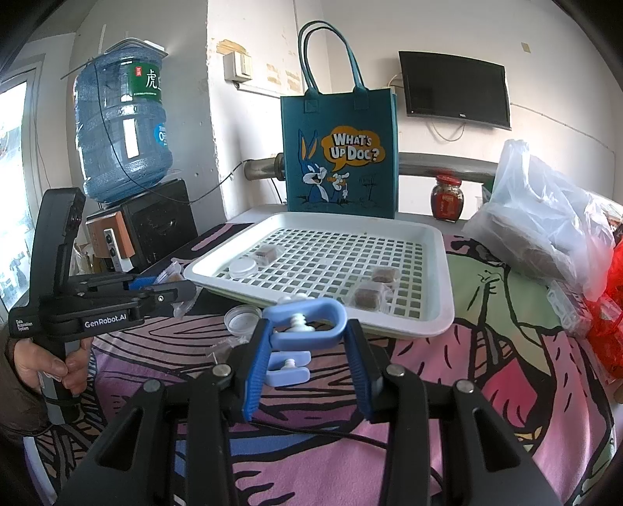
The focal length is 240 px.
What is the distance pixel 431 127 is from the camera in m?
1.215

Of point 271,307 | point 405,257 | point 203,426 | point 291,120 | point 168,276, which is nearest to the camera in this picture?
point 203,426

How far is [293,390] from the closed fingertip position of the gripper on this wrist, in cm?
7.7

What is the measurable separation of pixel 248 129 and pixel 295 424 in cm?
73.0

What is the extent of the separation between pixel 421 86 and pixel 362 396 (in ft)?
5.361

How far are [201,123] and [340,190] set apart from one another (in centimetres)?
40.1

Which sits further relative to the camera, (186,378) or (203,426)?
(186,378)

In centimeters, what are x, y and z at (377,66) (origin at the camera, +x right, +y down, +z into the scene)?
(45.0, -126.9, 111.1)

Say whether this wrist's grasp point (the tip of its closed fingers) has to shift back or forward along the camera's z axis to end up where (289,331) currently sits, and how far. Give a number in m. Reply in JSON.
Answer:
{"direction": "back", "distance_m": 0.022}

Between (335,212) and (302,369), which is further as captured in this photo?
(335,212)

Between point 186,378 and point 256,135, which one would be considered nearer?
point 186,378

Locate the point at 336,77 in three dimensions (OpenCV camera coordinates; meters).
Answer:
(0.193, -1.263, 1.264)

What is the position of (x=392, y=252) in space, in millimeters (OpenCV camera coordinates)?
(124, -15, 336)

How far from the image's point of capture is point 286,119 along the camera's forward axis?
18.30 inches

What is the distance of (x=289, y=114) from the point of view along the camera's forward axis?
46.0cm

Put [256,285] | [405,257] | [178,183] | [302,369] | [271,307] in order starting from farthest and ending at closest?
1. [178,183]
2. [405,257]
3. [256,285]
4. [302,369]
5. [271,307]

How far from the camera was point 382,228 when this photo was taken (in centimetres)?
38.6

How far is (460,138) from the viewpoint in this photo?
1168 mm

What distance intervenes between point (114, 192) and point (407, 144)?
156.6 cm

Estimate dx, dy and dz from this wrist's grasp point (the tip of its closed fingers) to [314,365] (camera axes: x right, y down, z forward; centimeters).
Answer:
(0.4, 5.1, 6.2)

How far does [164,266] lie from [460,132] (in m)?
1.691

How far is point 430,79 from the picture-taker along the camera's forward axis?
3.275ft

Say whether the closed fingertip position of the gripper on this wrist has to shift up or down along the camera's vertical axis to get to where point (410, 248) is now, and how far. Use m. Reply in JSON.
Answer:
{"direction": "up", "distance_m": 0.058}

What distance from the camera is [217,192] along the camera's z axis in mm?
581

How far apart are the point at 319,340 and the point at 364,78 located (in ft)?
5.555

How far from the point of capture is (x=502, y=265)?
0.283 metres

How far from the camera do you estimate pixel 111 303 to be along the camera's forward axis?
120mm
